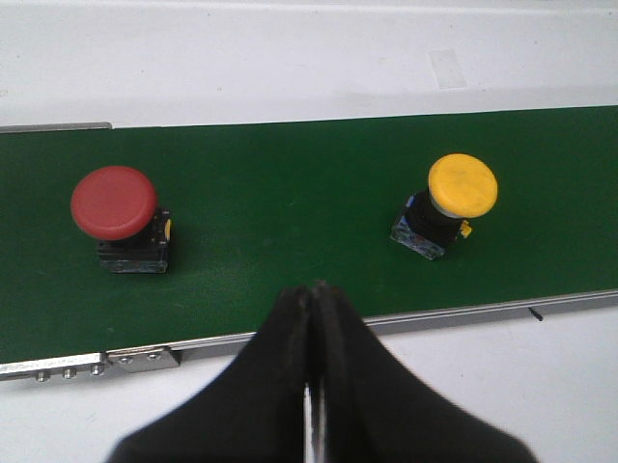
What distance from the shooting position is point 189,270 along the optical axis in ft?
0.961

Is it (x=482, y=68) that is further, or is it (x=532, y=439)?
(x=482, y=68)

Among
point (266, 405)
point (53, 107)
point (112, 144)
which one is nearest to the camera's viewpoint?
point (266, 405)

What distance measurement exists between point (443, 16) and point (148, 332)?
433 mm

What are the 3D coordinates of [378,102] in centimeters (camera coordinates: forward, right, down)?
(45.3, 6.5, -10.4)

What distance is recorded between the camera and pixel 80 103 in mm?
408

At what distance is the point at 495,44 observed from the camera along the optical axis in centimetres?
50.2

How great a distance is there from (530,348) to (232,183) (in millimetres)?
262

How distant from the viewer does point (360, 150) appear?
0.345 m

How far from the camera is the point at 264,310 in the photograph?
28.9 centimetres

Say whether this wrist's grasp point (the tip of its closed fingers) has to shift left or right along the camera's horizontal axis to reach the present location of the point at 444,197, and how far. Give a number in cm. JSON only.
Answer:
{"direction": "right", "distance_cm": 7.1}

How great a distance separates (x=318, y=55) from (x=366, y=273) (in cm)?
25.3

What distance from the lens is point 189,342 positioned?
27.9 cm

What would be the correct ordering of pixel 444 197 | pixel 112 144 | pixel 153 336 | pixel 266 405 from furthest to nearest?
pixel 112 144, pixel 153 336, pixel 444 197, pixel 266 405

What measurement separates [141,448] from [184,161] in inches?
11.31

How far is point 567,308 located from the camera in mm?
391

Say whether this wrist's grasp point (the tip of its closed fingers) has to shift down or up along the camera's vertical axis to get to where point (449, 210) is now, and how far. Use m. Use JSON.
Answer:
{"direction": "up", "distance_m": 0.034}

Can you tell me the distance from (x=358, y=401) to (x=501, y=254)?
11.32 inches

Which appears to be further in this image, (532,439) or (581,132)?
(581,132)

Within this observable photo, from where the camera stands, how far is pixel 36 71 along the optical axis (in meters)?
0.415

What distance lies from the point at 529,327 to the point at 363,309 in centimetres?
16.7

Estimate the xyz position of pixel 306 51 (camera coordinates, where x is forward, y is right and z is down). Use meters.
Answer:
(0.468, -0.003, -0.157)

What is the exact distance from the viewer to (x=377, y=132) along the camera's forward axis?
0.354 metres

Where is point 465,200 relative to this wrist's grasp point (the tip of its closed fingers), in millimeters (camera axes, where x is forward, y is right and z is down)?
(133, 82, -39)

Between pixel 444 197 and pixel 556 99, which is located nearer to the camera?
pixel 444 197

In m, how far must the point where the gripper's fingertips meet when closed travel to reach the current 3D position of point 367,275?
0.193

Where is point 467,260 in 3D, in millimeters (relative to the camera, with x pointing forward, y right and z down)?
(319, 106, 33)
